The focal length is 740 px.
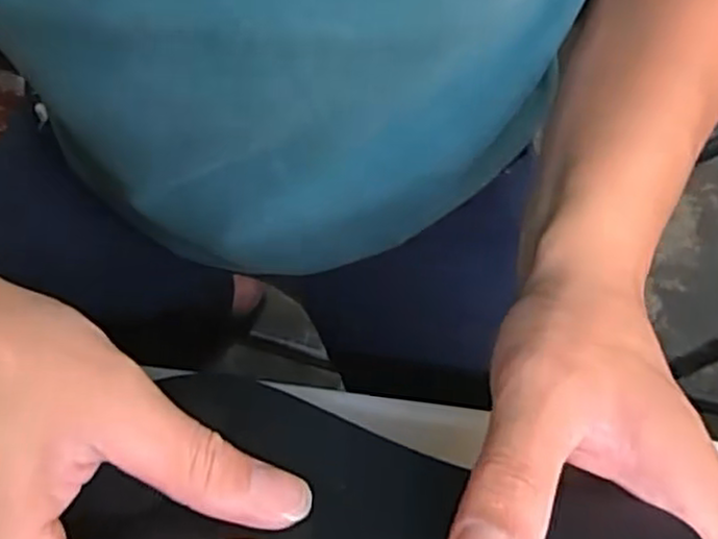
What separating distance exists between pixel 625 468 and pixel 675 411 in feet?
0.081

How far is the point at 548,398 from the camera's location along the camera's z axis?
240 mm

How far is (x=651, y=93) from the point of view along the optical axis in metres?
0.330

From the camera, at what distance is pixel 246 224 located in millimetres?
370

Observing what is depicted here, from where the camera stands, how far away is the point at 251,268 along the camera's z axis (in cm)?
41.1

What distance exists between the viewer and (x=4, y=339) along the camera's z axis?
0.207m

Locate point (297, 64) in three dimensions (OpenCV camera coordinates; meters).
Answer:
(-0.025, -0.077, 0.275)

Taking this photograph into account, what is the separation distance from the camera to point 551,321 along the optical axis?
0.266 meters

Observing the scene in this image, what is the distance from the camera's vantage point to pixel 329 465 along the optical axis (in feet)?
0.920

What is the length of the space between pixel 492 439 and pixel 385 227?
202mm

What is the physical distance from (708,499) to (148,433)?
0.544 feet

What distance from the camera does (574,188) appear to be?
0.314 m

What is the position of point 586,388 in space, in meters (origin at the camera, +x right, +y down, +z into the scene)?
(0.067, 0.036, 0.249)

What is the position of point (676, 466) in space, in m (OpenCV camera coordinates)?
(0.092, 0.058, 0.248)

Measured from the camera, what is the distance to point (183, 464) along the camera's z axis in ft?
0.738
